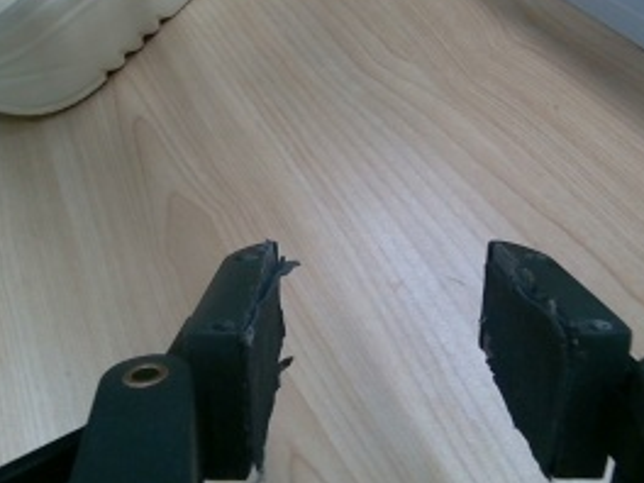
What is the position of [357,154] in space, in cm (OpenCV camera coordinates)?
(1.6, -3.8, 23.3)

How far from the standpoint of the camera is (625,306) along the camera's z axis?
176 mm

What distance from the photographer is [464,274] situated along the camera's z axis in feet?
0.634

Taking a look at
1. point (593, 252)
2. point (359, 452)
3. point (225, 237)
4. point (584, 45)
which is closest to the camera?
point (359, 452)

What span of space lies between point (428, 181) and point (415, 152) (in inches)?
0.67

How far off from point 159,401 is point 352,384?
121mm

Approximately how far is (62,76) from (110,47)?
30mm

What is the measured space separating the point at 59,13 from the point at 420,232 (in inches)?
7.98

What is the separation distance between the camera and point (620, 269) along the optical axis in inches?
7.22

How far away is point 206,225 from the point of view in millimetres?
227

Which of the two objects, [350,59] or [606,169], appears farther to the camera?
[350,59]

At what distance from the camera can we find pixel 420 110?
24.0 centimetres

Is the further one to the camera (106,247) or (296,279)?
(106,247)

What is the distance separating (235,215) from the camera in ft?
0.746

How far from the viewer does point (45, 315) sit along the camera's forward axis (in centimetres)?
21.7

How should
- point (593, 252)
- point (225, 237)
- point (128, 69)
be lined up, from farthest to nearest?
point (128, 69) > point (225, 237) > point (593, 252)

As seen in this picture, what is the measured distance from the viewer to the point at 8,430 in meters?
0.193

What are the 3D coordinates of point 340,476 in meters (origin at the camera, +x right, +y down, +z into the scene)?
(0.006, 0.074, 0.164)

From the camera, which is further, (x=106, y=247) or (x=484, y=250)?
(x=106, y=247)

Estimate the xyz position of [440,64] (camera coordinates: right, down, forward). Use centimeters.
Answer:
(5.7, -8.5, 25.4)

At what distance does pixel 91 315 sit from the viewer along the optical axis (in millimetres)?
213

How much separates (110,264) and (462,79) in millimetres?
177

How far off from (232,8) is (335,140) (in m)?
0.126
